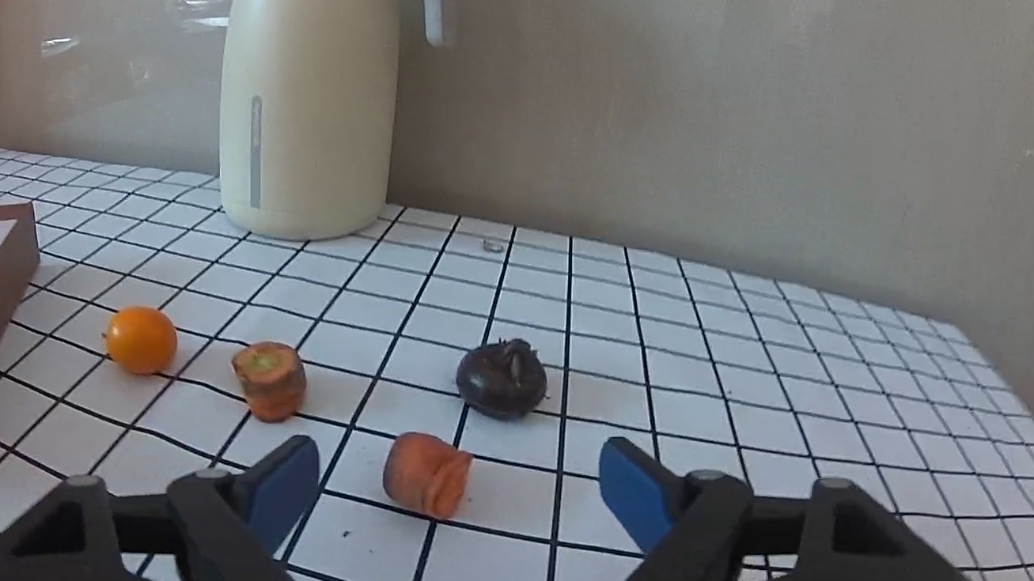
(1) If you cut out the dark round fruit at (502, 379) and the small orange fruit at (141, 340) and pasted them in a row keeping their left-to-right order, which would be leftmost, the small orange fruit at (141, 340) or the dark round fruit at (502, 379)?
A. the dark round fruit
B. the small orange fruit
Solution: B.
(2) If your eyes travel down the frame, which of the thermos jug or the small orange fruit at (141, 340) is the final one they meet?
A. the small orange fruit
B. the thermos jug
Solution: A.
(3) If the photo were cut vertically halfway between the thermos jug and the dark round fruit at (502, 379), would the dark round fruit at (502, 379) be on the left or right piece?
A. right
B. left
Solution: A.
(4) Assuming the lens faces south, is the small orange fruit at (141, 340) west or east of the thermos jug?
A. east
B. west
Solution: A.
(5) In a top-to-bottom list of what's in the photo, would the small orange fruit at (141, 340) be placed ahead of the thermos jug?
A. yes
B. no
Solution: B.
